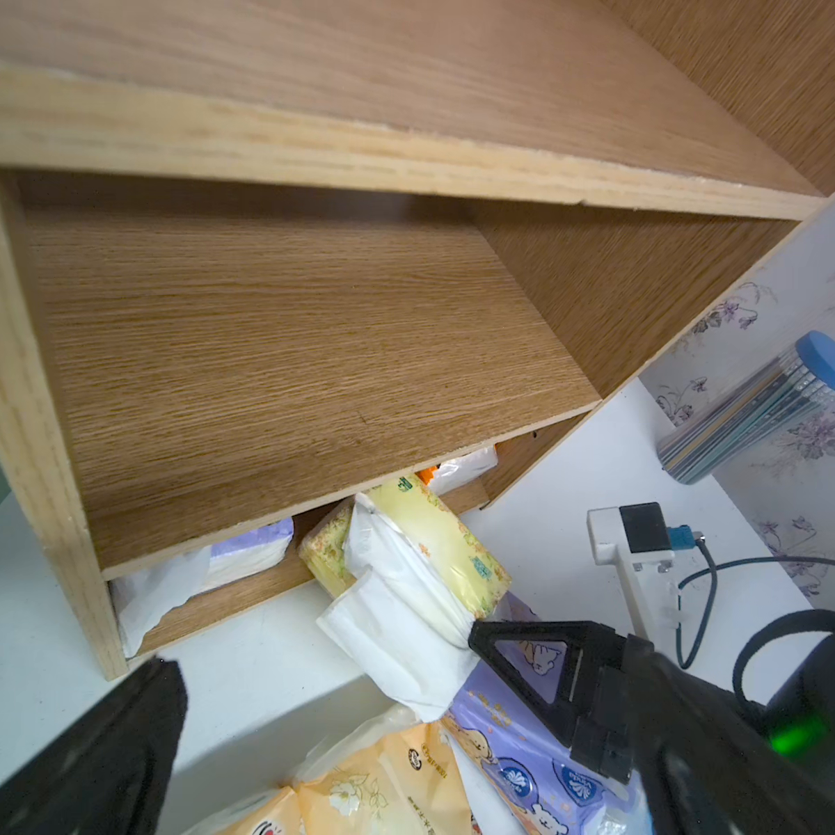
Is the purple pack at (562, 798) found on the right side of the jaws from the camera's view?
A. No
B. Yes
B
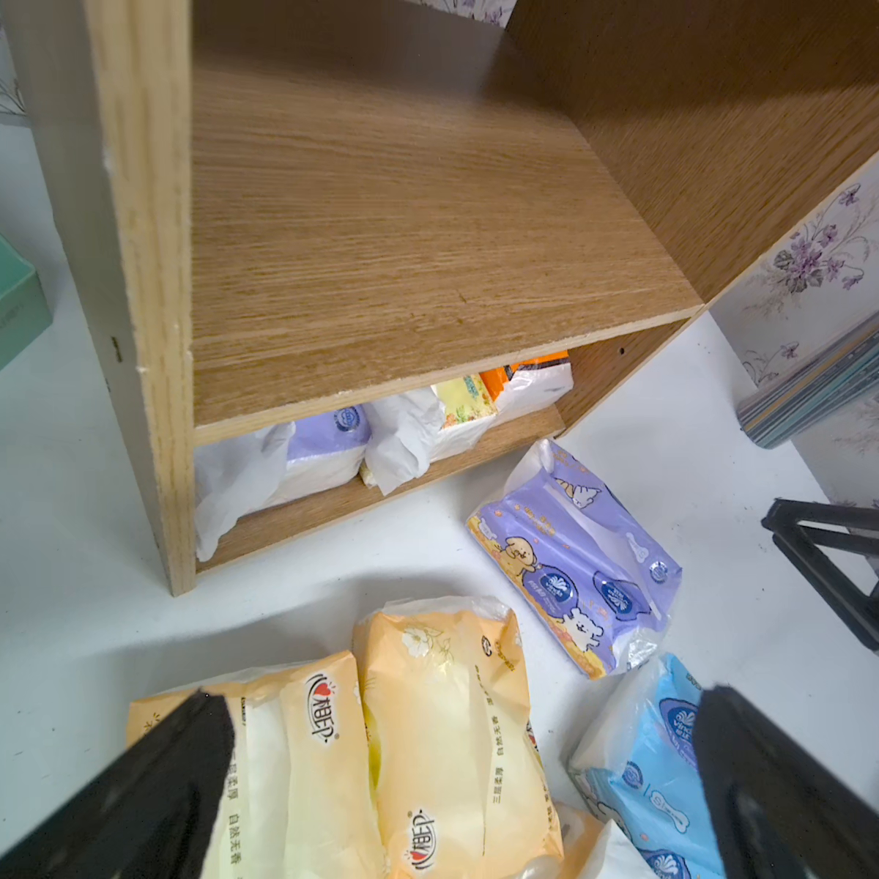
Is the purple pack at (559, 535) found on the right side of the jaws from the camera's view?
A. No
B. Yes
B
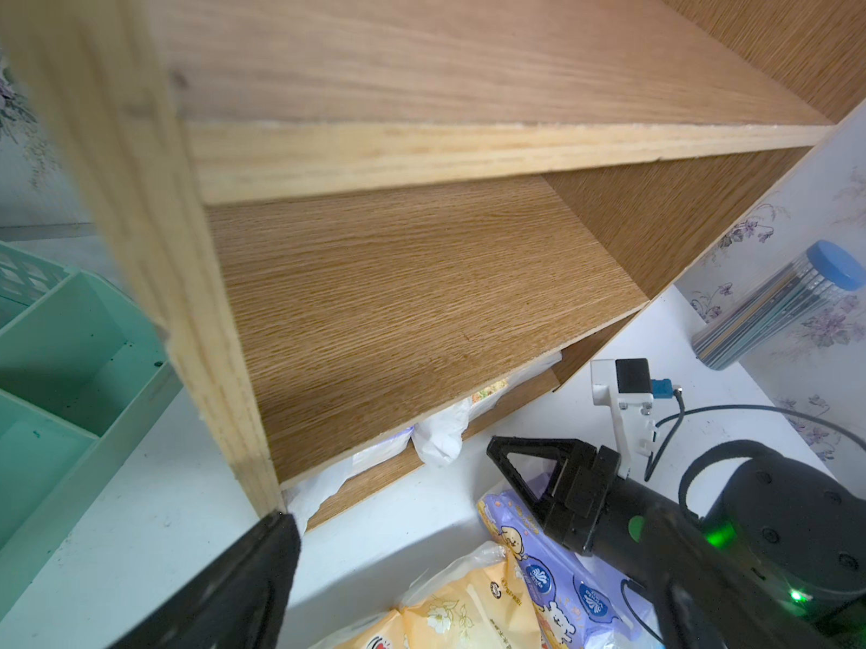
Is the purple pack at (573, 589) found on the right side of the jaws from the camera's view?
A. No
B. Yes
B
